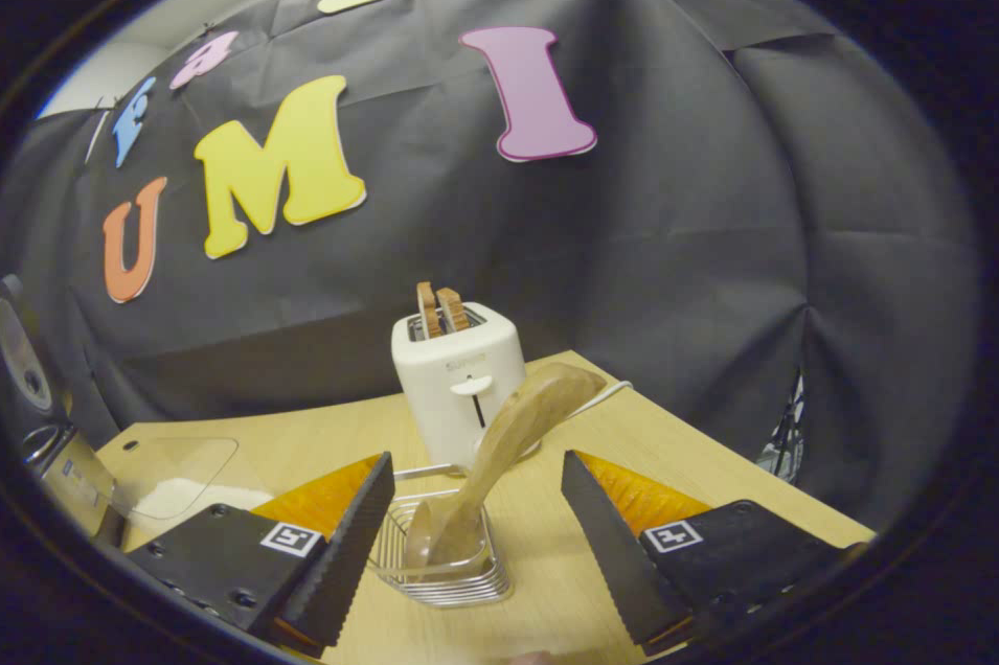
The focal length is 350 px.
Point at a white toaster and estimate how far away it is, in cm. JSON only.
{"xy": [462, 366], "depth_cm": 30.6}
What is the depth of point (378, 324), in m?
0.544
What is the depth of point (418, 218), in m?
0.481
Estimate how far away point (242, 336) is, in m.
0.547
